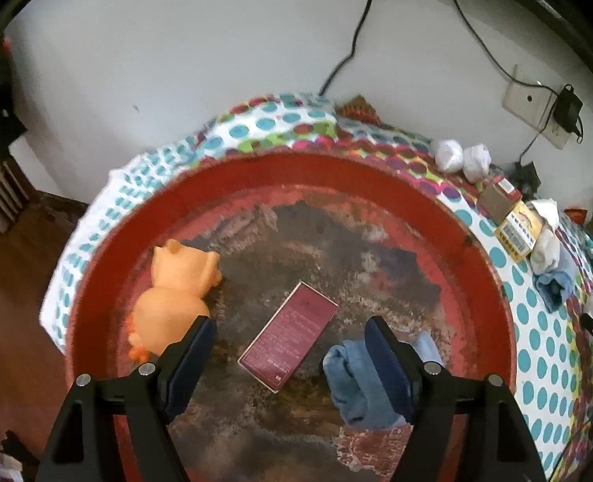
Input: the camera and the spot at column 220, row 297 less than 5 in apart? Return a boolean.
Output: False
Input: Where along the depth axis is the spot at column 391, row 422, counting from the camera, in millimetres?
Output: 87 mm
